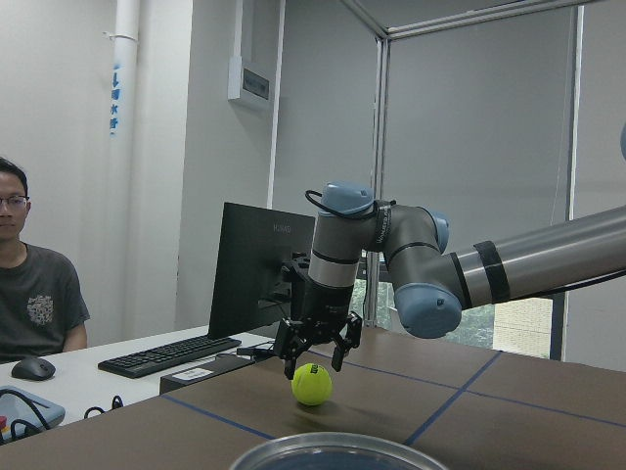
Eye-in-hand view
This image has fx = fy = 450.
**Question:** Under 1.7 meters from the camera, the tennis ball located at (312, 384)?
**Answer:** yes

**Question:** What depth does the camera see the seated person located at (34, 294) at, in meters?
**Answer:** 1.50 meters

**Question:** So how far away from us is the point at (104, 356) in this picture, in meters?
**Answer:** 1.29 meters

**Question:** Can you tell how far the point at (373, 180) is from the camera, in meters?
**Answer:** 1.45 meters

